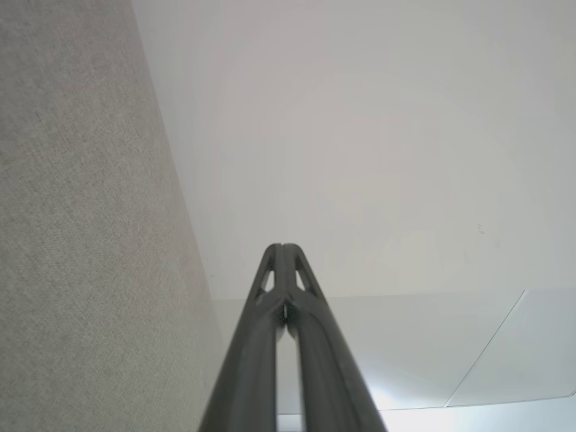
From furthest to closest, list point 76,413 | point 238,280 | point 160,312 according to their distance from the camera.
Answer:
point 238,280 > point 160,312 > point 76,413

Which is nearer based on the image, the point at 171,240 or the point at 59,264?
the point at 59,264

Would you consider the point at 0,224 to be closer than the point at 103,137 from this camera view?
Yes

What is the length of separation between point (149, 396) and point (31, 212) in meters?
0.236

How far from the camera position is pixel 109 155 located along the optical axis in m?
0.243

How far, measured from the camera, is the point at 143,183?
0.299m

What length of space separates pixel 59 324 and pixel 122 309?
7.1cm

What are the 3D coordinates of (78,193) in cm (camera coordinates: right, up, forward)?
(-14.8, 1.6, 20.3)

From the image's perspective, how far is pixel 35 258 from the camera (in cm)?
16.6

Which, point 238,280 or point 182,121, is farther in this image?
point 238,280

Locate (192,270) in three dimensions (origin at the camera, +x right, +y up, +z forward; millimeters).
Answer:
(-149, -86, 461)

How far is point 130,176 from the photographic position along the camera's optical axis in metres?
0.275

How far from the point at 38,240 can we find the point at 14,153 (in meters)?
0.052

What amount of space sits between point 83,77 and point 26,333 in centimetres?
17.9

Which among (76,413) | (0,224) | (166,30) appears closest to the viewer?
(0,224)

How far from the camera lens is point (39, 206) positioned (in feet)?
0.559

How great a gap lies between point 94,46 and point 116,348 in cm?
25.1

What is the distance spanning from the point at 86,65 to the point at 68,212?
11.8cm

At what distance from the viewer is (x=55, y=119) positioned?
183 mm

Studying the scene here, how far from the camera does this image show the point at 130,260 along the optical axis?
0.880 ft

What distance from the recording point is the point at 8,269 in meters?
0.150

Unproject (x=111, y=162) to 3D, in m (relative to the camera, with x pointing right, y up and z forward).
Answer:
(-0.150, 0.045, 0.246)

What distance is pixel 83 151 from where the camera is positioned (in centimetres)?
21.0
